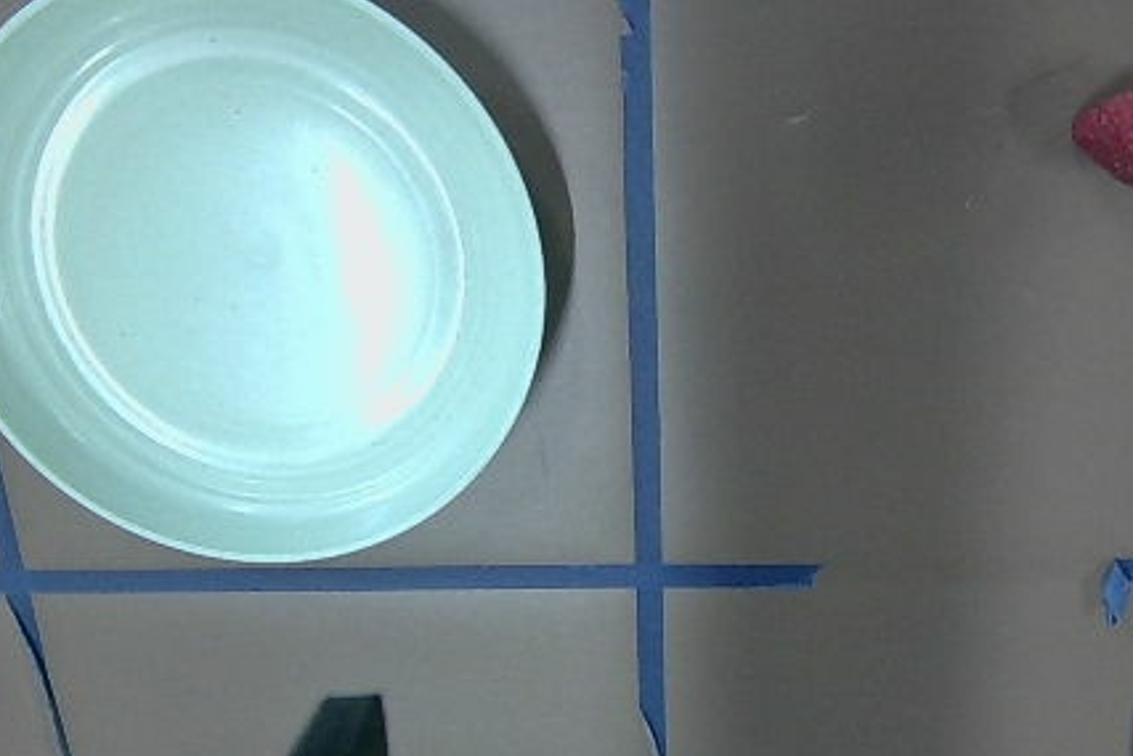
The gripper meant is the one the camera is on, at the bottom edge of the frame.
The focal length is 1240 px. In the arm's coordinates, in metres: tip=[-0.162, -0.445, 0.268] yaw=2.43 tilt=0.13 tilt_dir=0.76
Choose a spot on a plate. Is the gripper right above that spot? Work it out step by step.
Plate: pixel (232, 245)
Going straight down, the gripper lands at: (730, 265)
Error right in the picture ~ -0.164 m
Error up in the picture ~ 0.010 m
Picture right, in the arm's axes = (cos(yaw), sin(yaw)) = (cos(2.43), sin(2.43)) = (-0.757, 0.653)
Picture up, in the arm's axes = (-sin(yaw), cos(yaw)) = (-0.653, -0.757)
Move = error right * picture right + error up * picture up = -0.164 * (-0.757, 0.653) + 0.010 * (-0.653, -0.757) = (0.118, -0.115) m
Goal = tip + move = (-0.162, -0.445) + (0.118, -0.115) = (-0.044, -0.560) m
Distance to move = sqrt(0.118**2 + (-0.115)**2) = 0.165 m
Lined up (within 0.02 m)? 0.165 >= 0.02, so no
